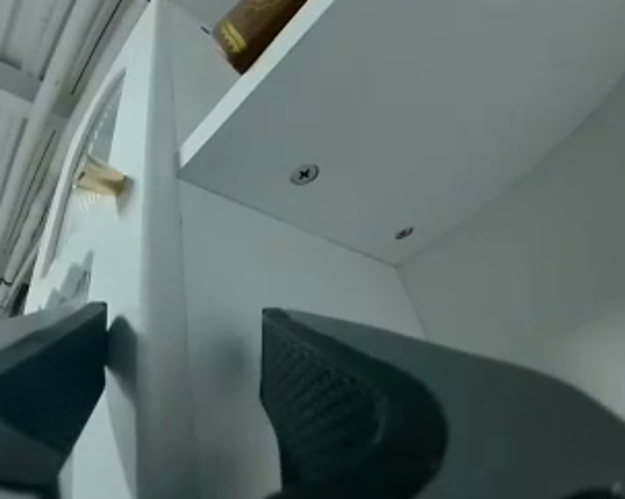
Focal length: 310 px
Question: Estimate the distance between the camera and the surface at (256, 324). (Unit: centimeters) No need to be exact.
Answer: 14

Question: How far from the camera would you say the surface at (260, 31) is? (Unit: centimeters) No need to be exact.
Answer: 10

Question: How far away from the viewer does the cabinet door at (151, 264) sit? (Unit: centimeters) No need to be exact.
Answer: 10

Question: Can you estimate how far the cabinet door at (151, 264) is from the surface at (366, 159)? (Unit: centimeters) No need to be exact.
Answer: 12

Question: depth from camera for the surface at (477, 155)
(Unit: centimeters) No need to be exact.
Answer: 21

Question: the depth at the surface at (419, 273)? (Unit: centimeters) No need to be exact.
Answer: 31

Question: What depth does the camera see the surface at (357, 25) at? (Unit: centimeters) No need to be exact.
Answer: 10

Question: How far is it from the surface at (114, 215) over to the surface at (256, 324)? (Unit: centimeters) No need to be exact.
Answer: 8

